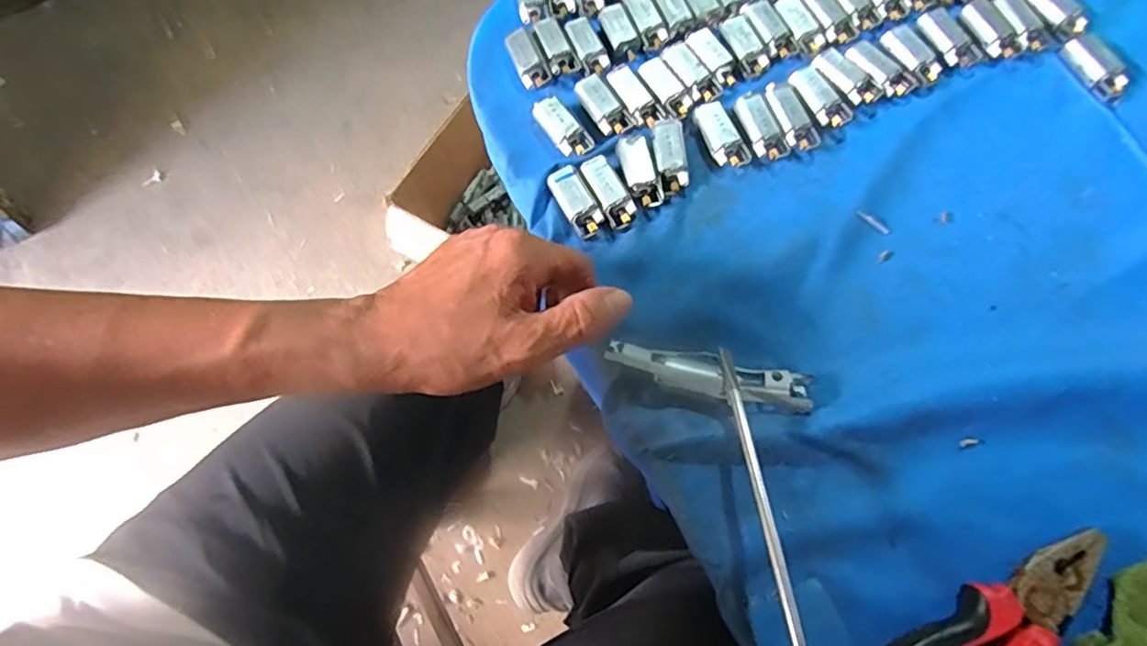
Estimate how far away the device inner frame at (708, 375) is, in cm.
32.8
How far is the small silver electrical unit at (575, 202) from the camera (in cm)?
37.5
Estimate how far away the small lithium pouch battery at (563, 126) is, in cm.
39.9
